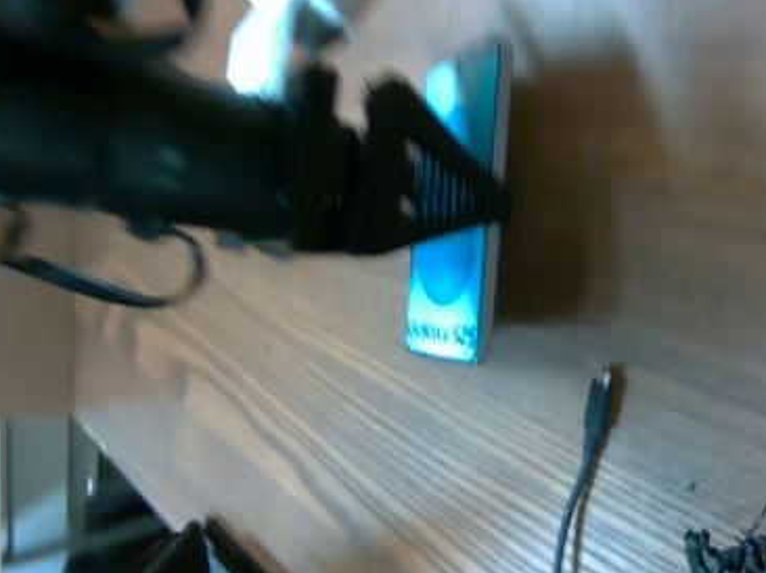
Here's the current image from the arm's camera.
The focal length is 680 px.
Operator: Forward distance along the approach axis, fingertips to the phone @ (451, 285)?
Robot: Roughly 8.5 in
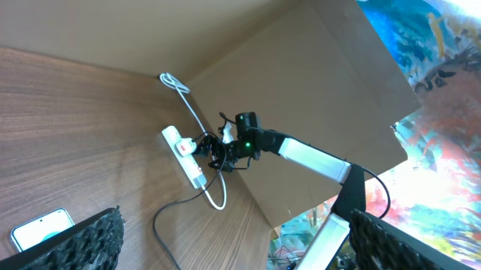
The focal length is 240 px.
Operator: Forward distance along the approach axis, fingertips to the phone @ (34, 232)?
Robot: Roughly 5.9 in
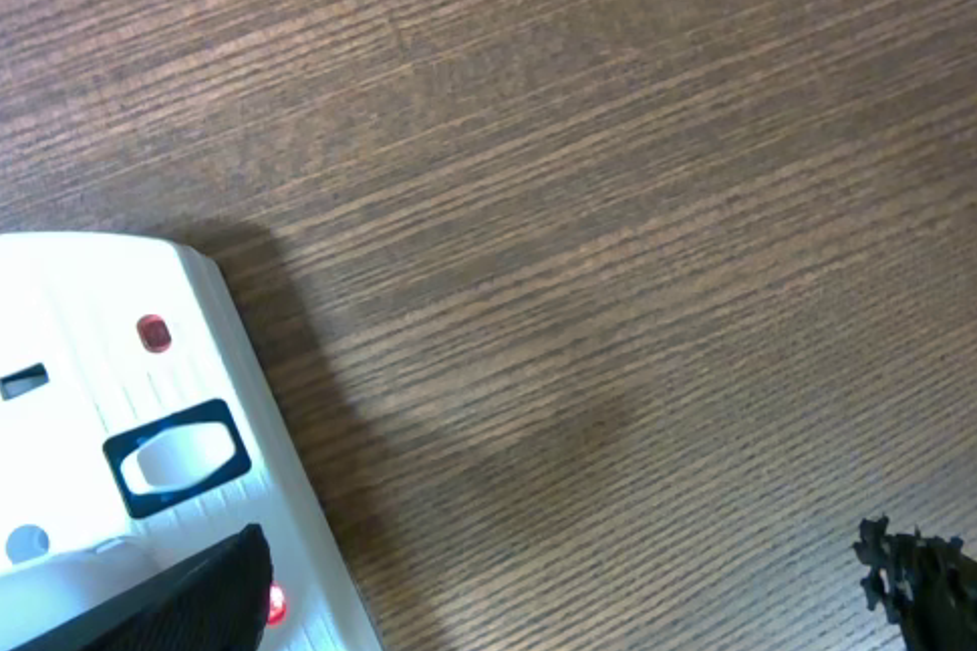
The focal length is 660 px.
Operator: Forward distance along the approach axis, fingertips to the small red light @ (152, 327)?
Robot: Roughly 1.5 in
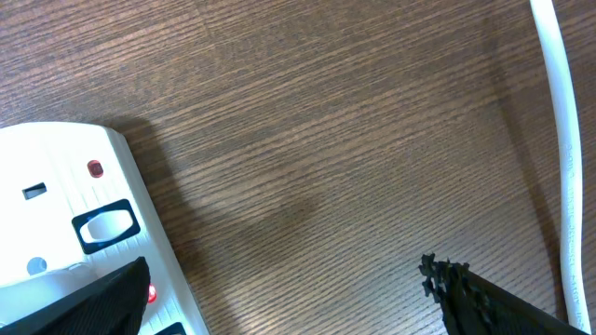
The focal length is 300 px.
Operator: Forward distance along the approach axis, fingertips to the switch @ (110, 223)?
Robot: Roughly 1.0 in
